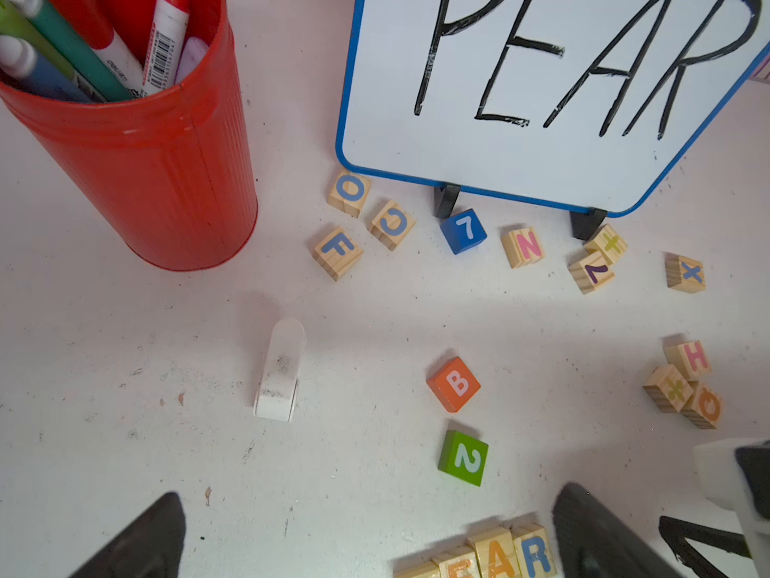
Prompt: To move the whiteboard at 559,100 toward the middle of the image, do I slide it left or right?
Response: left

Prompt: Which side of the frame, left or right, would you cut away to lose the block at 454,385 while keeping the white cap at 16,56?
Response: right

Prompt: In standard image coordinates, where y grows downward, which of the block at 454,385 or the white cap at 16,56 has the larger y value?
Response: the block

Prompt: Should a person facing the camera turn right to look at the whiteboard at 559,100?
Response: no

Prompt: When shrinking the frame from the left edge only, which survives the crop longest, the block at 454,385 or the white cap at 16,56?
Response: the block

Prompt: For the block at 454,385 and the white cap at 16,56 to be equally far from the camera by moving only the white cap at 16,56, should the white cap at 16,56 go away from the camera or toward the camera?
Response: away from the camera

